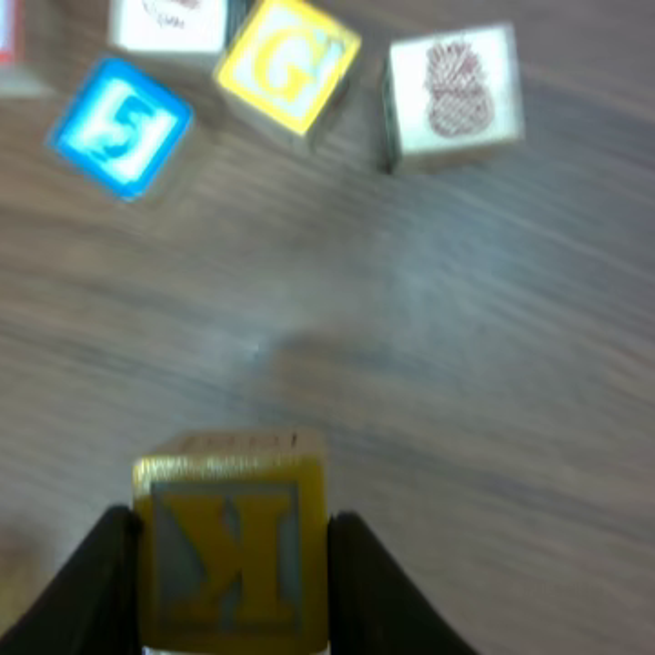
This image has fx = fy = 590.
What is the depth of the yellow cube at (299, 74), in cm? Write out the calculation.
Actual size ~ 3.0 cm
Opposite edges: (238, 36), (337, 99)
Apparent size = sqrt((337 - 238)**2 + (99 - 36)**2) = 117 px
Depth = focal length * actual size / apparent size = 590 * 3.0 / 117 = 15.1 cm
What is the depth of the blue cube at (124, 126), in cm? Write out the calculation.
Actual size ~ 3.0 cm
Opposite edges: (90, 176), (154, 83)
Apparent size = sqrt((154 - 90)**2 + (176 - 83)**2) = 113 px
Depth = focal length * actual size / apparent size = 590 * 3.0 / 113 = 15.7 cm
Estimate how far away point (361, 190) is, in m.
0.182
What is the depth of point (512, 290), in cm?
17.8
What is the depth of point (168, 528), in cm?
8.4
